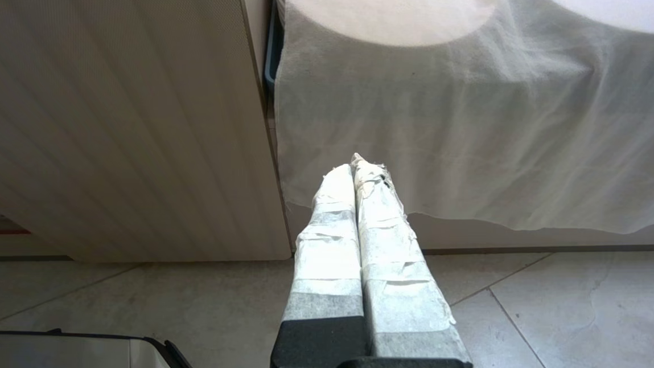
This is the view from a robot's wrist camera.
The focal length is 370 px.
Depth comparison of the point at 465,174 and the point at 396,120: the farther is the point at 465,174.
In the real scene, the point at 53,146 and the point at 465,174 are separated by 18.9 inches, point to point.
The point at 107,126 lies at a distance from the point at 222,229 of about 9.8 inches.
